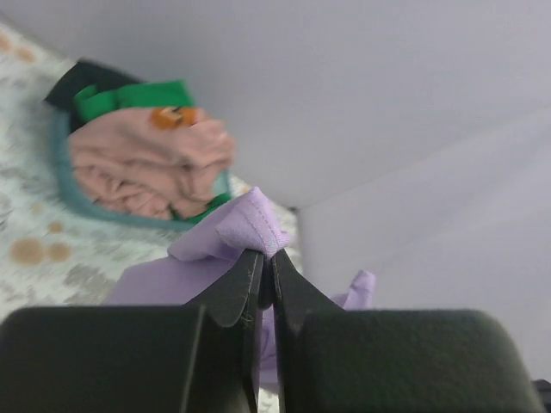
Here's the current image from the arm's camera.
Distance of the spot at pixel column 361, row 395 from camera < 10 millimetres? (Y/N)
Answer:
N.
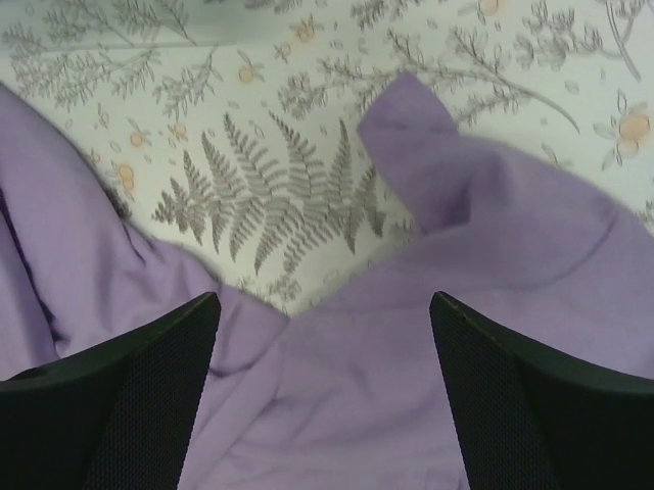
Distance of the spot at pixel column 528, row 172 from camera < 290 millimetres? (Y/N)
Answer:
Y.
